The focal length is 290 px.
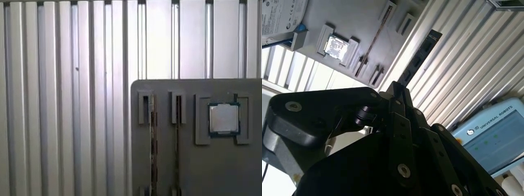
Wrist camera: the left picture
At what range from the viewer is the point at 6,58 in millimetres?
345

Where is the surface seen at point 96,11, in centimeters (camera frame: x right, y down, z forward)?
(-4.0, -10.1, 34.1)

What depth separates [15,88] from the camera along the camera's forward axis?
341mm

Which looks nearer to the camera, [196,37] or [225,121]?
[225,121]

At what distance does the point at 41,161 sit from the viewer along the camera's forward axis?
0.340 m

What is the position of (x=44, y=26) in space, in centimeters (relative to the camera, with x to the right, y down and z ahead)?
(-10.3, -8.5, 34.5)

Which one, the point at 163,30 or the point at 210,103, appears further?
the point at 163,30

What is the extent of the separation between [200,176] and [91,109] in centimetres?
15.0

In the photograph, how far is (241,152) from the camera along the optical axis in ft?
1.073

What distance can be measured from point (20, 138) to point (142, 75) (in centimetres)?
16.4

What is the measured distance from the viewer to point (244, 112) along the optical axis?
319mm

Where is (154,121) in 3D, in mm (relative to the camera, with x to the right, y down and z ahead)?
(27, 27, 322)

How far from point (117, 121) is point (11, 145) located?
5.22 inches

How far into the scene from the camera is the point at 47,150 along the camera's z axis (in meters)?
0.339

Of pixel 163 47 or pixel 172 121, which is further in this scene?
pixel 163 47

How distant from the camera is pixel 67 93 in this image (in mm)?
340

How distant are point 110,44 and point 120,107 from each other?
0.247 feet

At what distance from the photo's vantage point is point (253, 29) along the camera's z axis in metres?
0.337

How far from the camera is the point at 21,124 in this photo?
34.0cm

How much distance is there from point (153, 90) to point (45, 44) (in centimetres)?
13.9

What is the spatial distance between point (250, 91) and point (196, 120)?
0.235 feet
